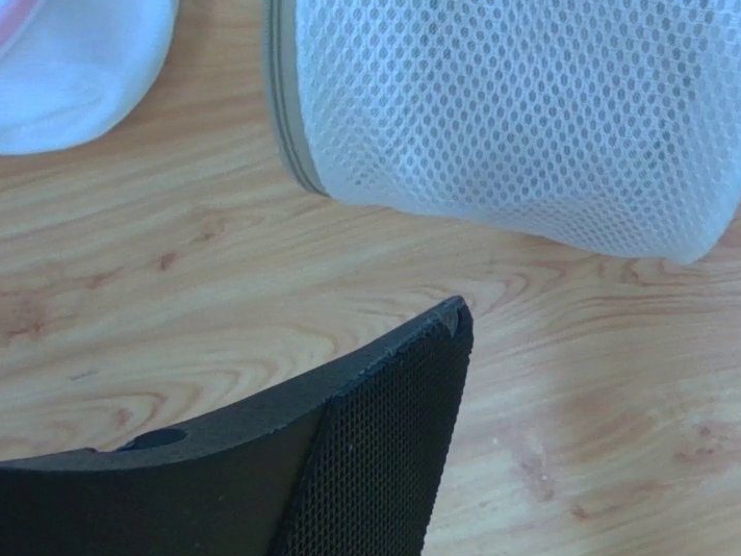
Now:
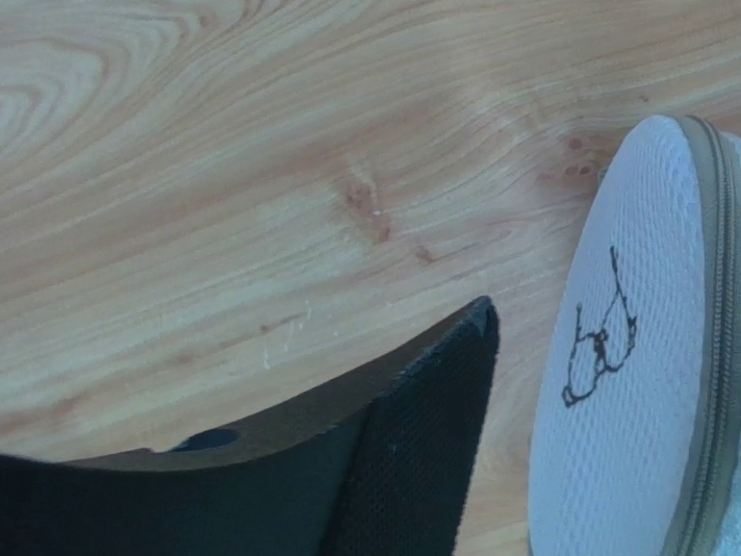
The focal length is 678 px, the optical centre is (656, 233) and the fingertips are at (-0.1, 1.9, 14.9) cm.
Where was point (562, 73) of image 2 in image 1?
[700, 377]
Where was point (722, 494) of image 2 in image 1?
out of view
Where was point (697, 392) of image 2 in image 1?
out of view
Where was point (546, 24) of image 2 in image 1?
[691, 340]
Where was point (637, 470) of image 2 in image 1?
out of view
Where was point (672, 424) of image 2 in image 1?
out of view
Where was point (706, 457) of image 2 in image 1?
out of view
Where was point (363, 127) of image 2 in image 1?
[541, 409]
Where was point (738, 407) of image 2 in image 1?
out of view
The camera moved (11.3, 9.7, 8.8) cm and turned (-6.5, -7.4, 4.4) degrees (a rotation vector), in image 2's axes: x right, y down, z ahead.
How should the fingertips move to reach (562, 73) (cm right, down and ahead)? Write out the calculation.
Same point in image 1: (700, 377)
Lens distortion: small
Corrected for the turn = (700, 377) rotated by (6.5, 7.4, -4.4) degrees = (796, 293)
Shift in x = 796 - 562 = 234 px
Pixels from centre = 796 - 656 = 140 px
Depth = (focal length · move right - pixels from centre · move ahead) / shift = (678 · 11.3 - 140 · 8.8) / 234 = (7661.4 - 1232) / 234 = 6429.4 / 234 = 27.5 cm
Right of the camera = (x - centre x) · depth / focal length = (562 - 656) · 27.5 / 678 = -3.8 cm
Down from the camera = (y - centre y) · depth / focal length = (73 - 233) · 27.5 / 678 = -6.5 cm
Offset = (right, down, depth) - fingertips = (-3.8, -6.5, 27.5) - (-0.1, 1.9, 14.9) = (-3.7, -8.4, 12.6) cm
Between the fingers? no
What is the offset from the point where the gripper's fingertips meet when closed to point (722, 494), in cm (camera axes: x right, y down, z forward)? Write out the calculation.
Same point in image 1: out of view, so can't triangulate
Depth by eye ≈ 13.8 cm
Right of the camera = (x - centre x) · depth / focal length = (722 - 656) · 13.8 / 678 = 1.3 cm
Down from the camera = (y - centre y) · depth / focal length = (494 - 233) · 13.8 / 678 = 5.3 cm
Offset = (right, down, depth) - fingertips = (1.3, 5.3, 13.8) - (-0.1, 1.9, 14.9) = (1.4, 3.4, -1.1) cm
Between the fingers? maybe
